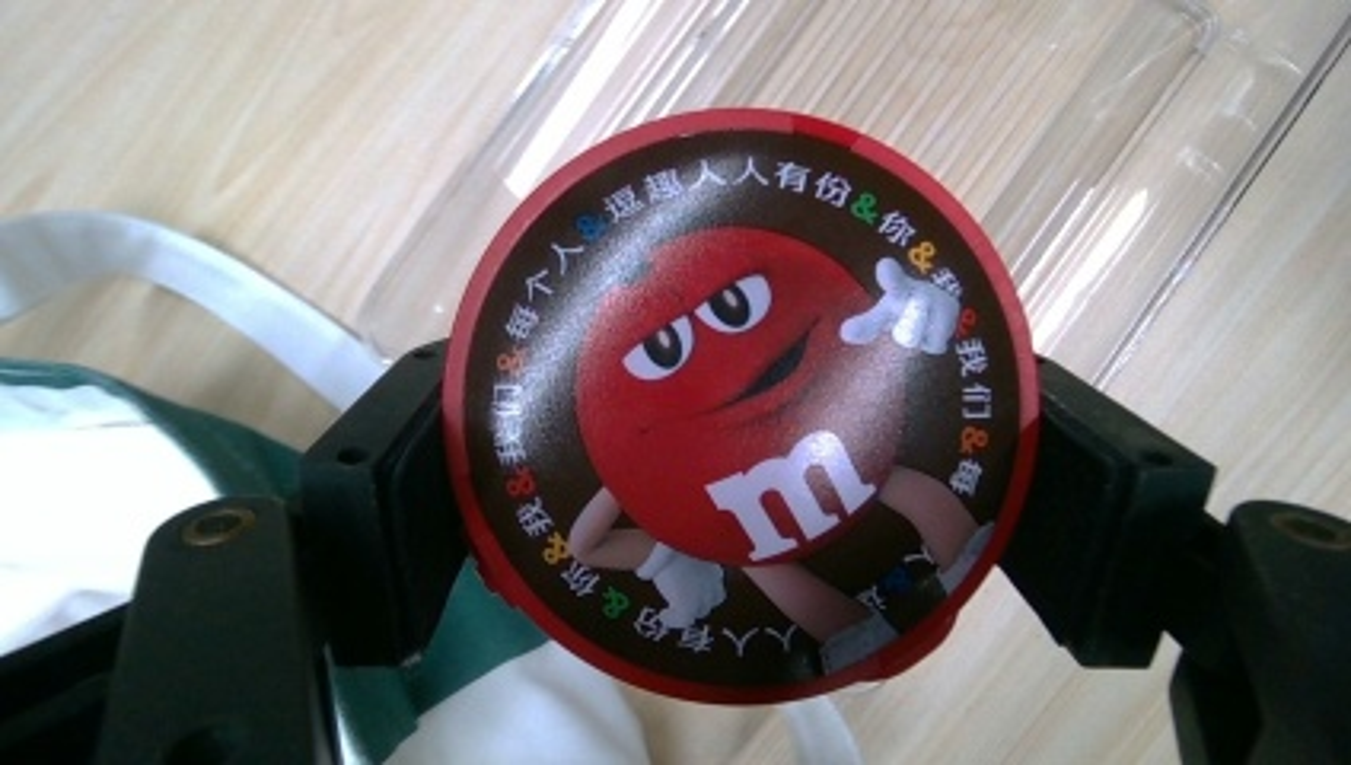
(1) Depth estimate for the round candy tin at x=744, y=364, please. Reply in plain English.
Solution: The round candy tin at x=744, y=364 lies at roughly 74 mm from the camera.
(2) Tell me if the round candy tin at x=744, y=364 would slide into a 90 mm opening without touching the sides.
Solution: Yes.
